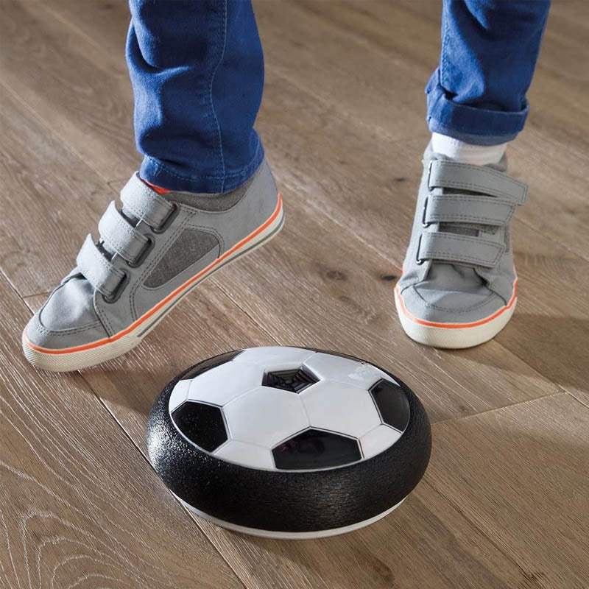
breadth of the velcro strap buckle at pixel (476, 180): 2.0 centimetres.
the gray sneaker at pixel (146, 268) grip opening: 8.2 centimetres.
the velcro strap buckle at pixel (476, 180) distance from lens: 97.2 centimetres.
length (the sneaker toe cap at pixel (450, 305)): 7.5 centimetres.
